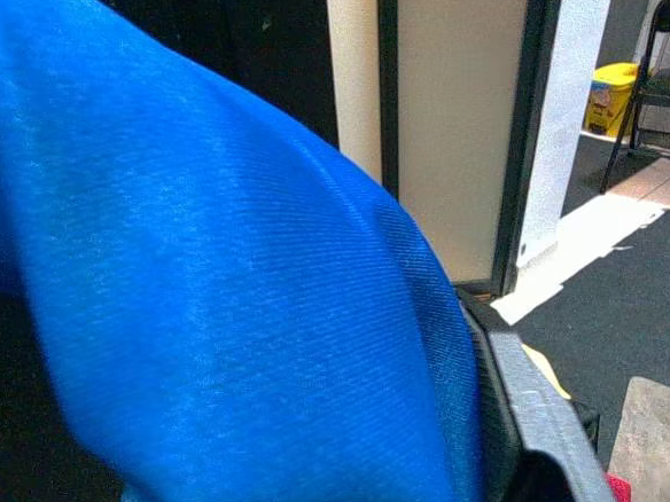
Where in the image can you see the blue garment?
[204, 261]
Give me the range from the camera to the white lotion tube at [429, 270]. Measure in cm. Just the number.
not found
